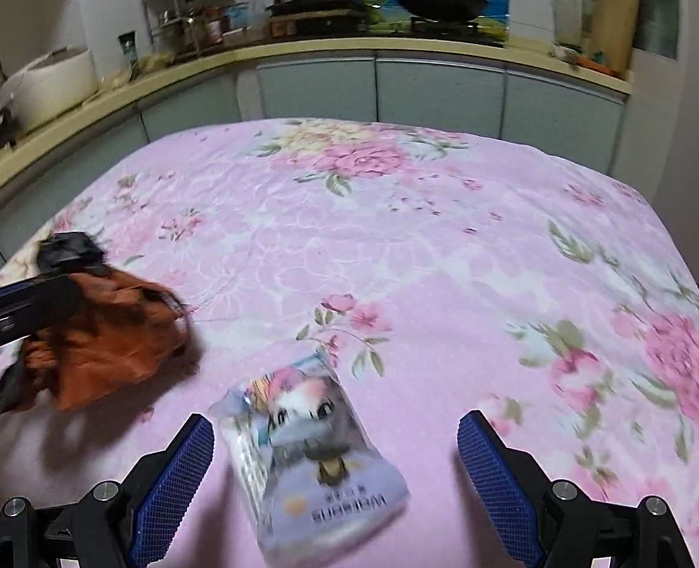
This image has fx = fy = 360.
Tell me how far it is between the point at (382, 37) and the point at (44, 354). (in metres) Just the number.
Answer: 1.038
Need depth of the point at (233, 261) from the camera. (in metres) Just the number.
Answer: 0.217
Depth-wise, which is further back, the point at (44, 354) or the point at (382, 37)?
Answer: point at (382, 37)
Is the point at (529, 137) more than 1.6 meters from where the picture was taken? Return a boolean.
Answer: false
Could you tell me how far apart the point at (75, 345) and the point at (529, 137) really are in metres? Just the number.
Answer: 1.105
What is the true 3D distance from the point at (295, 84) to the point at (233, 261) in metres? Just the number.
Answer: 0.950
